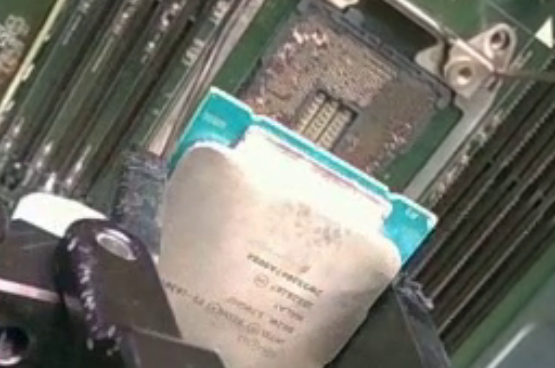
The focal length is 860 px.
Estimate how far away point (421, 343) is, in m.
0.14
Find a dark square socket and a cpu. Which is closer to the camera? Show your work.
Dark square socket: at (354, 89), depth ~ 24.2 cm
Cpu: at (276, 276), depth ~ 14.5 cm
Comparison: 14.5 < 24.2
Closer: cpu
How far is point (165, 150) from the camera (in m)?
0.25
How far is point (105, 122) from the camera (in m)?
0.25
